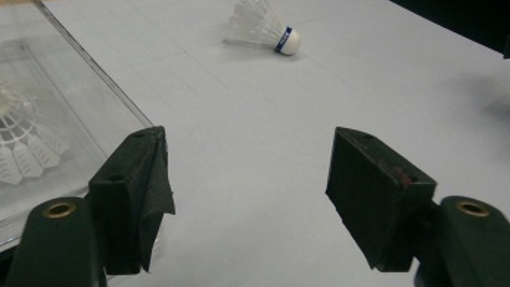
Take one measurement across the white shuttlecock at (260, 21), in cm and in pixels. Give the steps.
True size ≈ 6.6 cm
Edges: (233, 15), (293, 29)
Size in the image = √((293 - 233)² + (29 - 15)²) = 62 px
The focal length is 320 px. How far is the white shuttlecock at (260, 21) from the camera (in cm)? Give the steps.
Depth = focal length × true size / size in the image = 320 × 6.6 / 62 = 34.1 cm
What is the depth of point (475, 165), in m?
0.278
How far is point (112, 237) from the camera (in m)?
0.080
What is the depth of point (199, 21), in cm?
37.6
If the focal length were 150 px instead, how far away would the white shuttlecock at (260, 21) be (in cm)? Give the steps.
Depth = focal length × true size / size in the image = 150 × 6.6 / 62 = 16.0 cm
